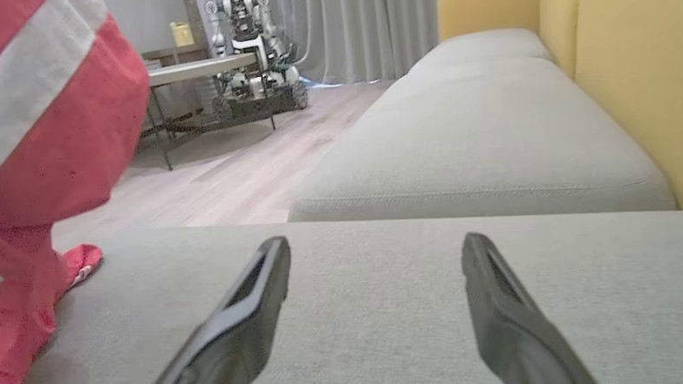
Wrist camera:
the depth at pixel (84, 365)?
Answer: 33cm.
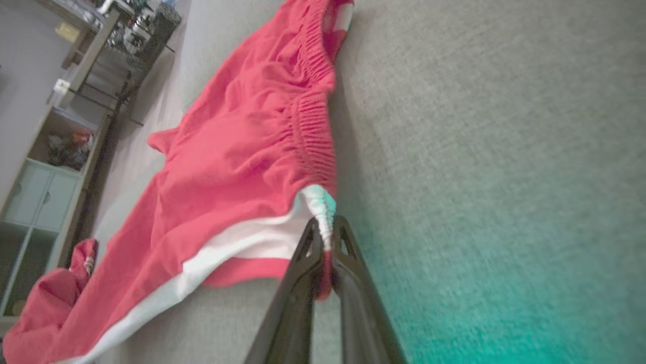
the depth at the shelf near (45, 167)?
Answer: 154cm.
